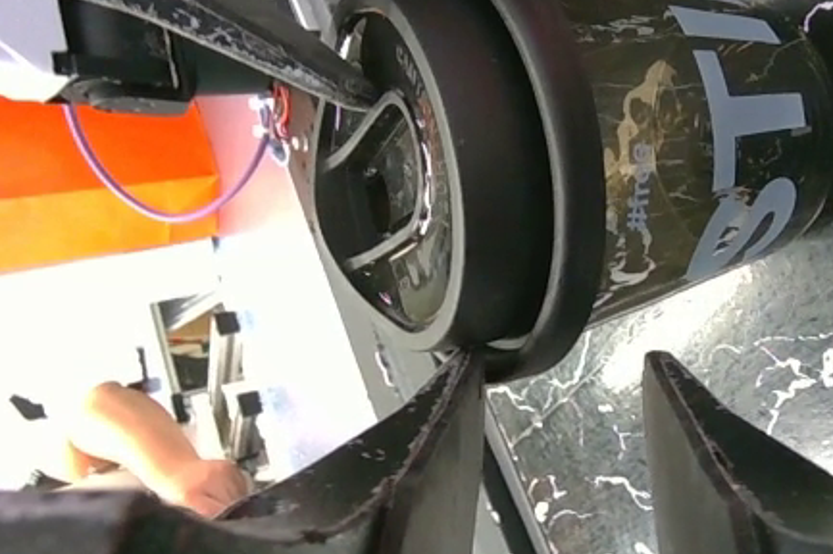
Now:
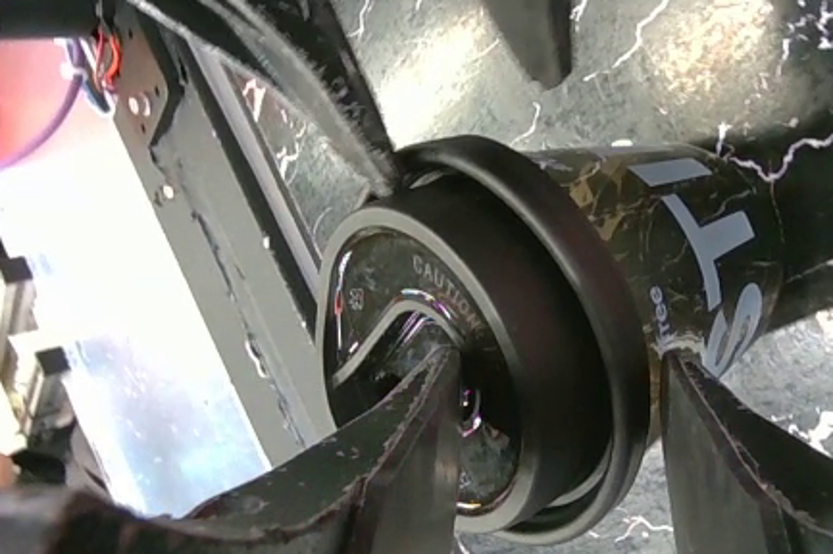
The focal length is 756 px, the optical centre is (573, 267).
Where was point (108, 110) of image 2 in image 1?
[284, 158]
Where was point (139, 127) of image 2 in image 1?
[301, 164]
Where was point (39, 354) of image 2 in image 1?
[239, 397]
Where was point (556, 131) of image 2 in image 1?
hidden
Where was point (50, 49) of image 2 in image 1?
[251, 117]
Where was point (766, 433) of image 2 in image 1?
on the gripper
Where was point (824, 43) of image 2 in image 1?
out of view
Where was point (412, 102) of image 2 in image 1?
hidden
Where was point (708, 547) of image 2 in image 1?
on the gripper
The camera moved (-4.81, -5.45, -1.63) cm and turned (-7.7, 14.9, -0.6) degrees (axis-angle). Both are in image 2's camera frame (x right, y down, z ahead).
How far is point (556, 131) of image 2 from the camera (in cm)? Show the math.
Same point in image 1: hidden, so can't triangulate
Depth ≈ 25.4 cm
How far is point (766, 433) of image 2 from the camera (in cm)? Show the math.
Same point in image 1: it moves with the camera, so can't triangulate
Depth ≈ 10.0 cm
